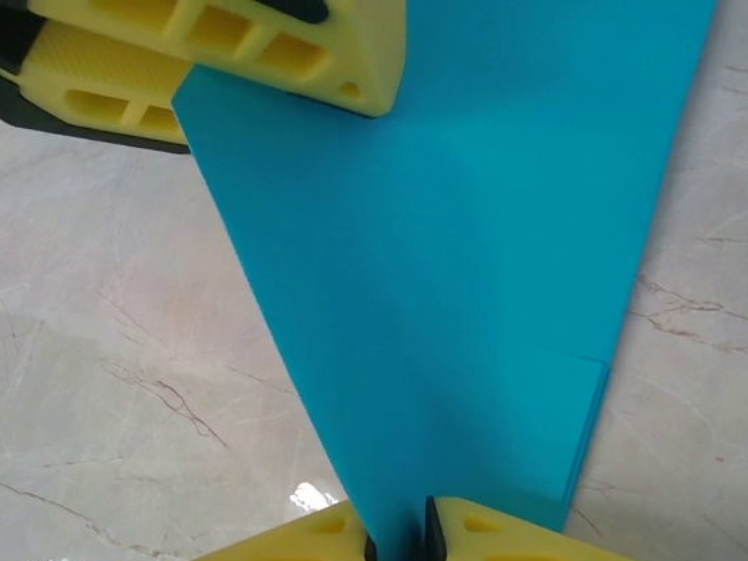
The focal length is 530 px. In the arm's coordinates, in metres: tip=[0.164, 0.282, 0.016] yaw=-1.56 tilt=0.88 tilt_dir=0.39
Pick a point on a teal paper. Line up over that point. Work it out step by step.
Teal paper: pixel (439, 252)
Where the gripper would land: (404, 524)
Offset right in the picture ≈ 0.009 m
Offset up in the picture ≈ 0.051 m
Picture right, in the arm's axes = (cos(yaw), sin(yaw)) = (cos(-1.56), sin(-1.56)) = (0.011, -1.000)
Picture up, in the arm's axes = (-sin(yaw), cos(yaw)) = (1.000, 0.011)
Move = offset right × picture right + offset up × picture up = 0.009 × (0.011, -1.000) + 0.051 × (1.000, 0.011) = (0.051, -0.008) m
New position = tip + move = (0.164, 0.282) + (0.051, -0.008) = (0.215, 0.274) m
Length of the move = √(0.051² + (-0.008)²) = 0.052 m
Lined up to begin with (within 0.02 m)? 0.052 ≥ 0.02, so no
